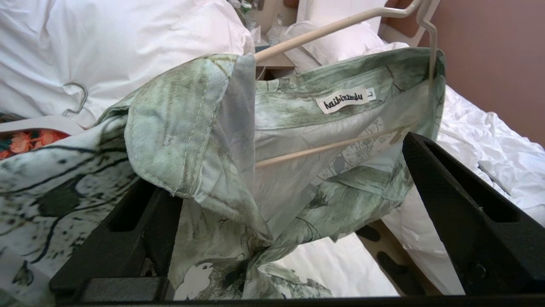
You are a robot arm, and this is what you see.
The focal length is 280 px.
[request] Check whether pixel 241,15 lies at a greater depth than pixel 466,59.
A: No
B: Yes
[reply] A: No
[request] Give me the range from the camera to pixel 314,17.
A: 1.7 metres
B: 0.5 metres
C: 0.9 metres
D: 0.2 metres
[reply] A: 1.7 metres
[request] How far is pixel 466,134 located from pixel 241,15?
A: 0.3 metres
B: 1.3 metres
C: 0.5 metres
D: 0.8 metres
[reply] B: 1.3 metres
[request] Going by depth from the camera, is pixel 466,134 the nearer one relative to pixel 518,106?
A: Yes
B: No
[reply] A: Yes
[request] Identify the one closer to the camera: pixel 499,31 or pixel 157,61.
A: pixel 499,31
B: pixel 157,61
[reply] B: pixel 157,61
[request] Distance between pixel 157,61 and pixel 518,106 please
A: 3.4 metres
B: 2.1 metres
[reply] B: 2.1 metres
